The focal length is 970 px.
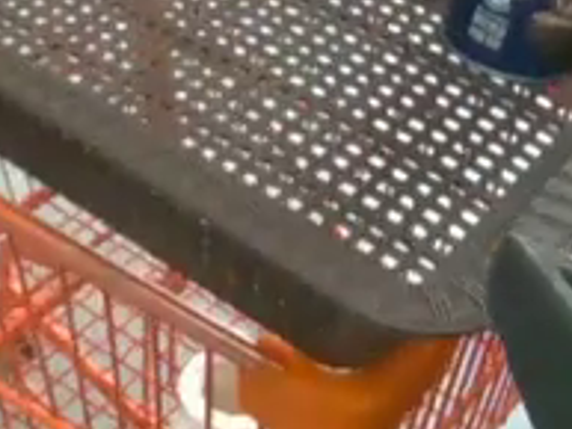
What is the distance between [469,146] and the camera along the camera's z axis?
0.44m

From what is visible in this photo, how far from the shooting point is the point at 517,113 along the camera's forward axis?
461 mm

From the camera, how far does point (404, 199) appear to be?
0.41m

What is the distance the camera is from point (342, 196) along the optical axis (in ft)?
1.35

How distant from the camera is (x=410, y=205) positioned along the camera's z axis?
0.41 meters

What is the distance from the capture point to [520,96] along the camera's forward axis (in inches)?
18.50

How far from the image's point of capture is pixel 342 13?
0.51m

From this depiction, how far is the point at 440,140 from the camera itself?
444mm
